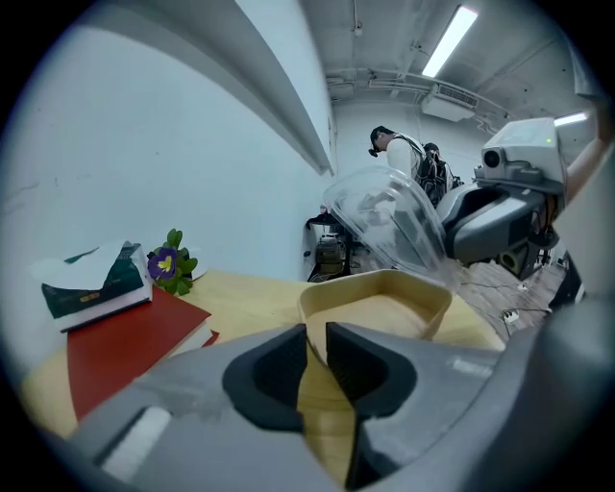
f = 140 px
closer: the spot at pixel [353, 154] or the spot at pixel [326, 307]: spot at pixel [326, 307]
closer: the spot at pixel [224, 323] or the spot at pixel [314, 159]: spot at pixel [224, 323]
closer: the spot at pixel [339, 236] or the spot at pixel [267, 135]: spot at pixel [267, 135]
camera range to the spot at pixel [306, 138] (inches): 42.6
